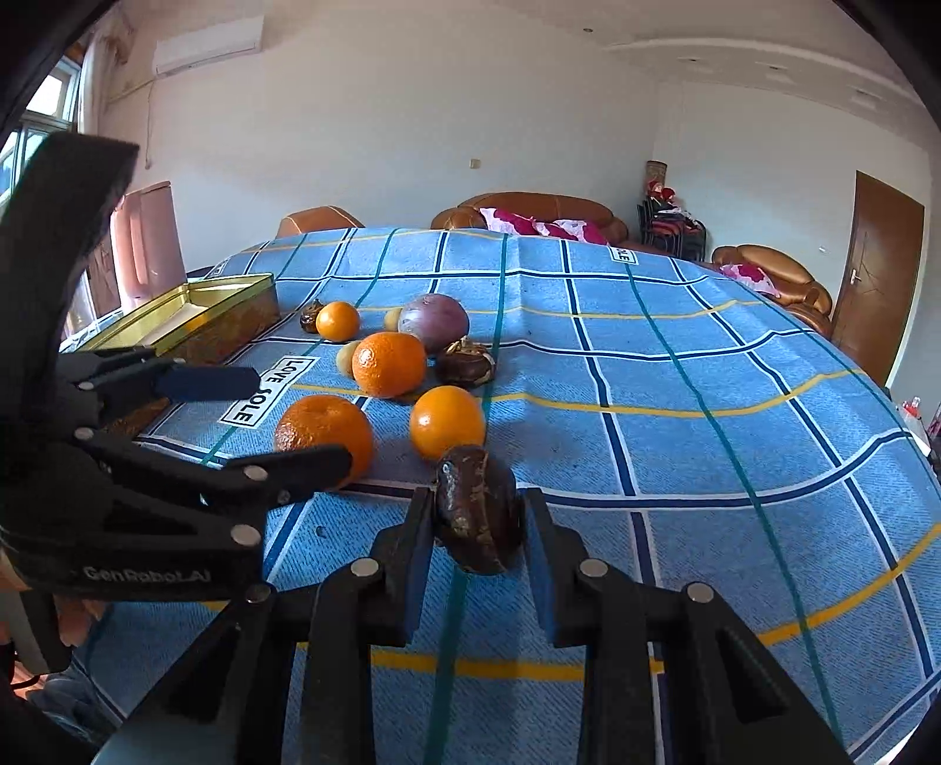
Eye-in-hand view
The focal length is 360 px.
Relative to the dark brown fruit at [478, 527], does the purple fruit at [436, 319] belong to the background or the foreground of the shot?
The background.

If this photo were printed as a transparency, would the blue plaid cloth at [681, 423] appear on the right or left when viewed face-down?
Left.

